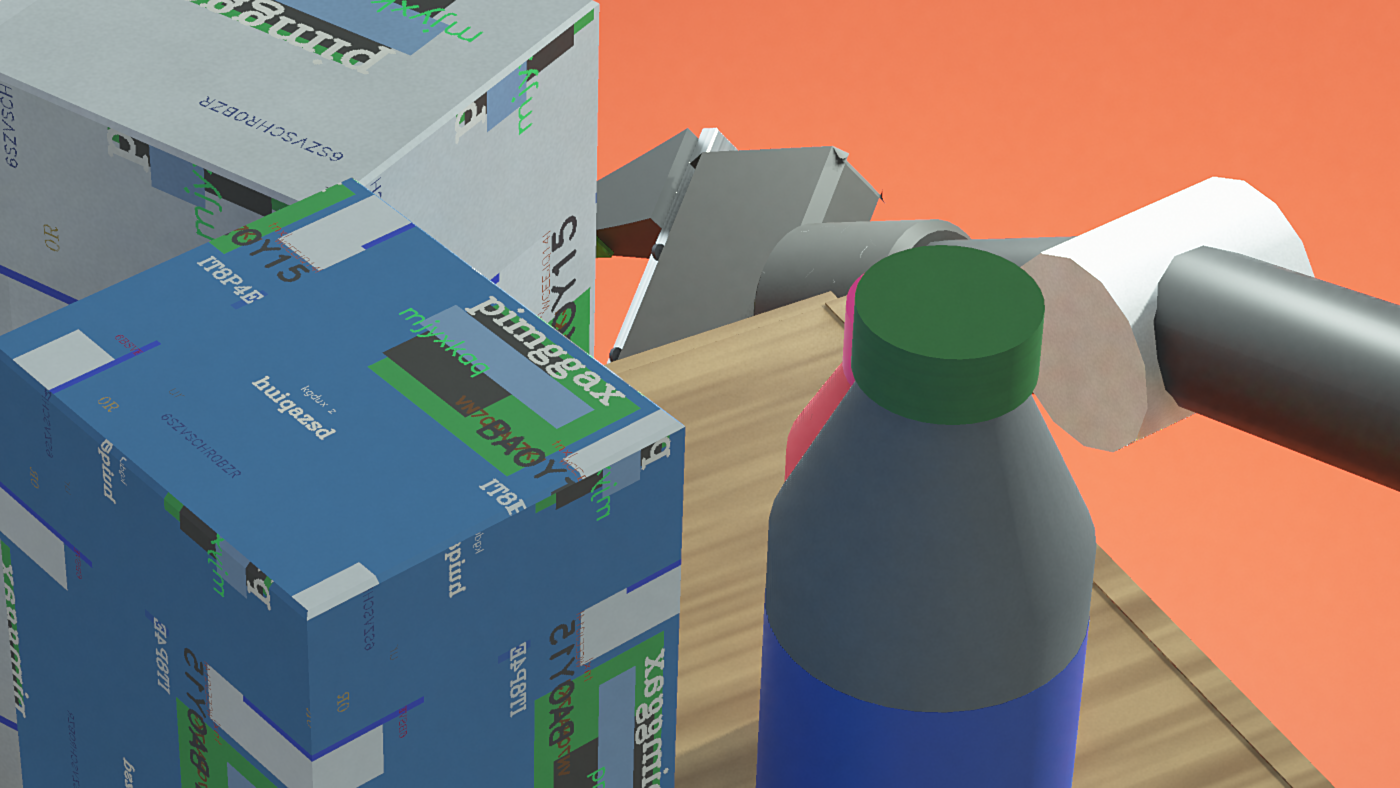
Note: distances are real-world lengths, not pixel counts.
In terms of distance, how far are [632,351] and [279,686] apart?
0.636 m

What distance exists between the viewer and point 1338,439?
1.032 metres

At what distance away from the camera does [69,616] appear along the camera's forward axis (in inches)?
25.05

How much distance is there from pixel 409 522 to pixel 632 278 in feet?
2.823

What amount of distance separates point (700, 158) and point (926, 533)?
0.553 metres

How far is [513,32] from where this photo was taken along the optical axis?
2.305 ft

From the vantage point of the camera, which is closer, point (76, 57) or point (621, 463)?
point (621, 463)

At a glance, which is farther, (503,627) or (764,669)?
(764,669)

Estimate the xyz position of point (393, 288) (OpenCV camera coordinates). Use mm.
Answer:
(-43, -15, 634)

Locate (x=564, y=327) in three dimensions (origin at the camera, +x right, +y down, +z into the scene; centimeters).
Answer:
(-2.2, -1.1, 74.2)

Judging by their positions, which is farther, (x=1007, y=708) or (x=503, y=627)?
(x=1007, y=708)

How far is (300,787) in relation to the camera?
23.60 inches

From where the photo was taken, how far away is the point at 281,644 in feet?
1.926

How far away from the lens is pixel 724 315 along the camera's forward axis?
1.211m

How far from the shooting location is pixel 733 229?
122.8 cm

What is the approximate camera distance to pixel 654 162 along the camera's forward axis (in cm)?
126.7

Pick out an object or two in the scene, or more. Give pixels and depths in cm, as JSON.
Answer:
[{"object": "bottle", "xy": [929, 551], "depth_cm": 70.9}]

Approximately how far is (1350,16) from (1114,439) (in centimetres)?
50.6
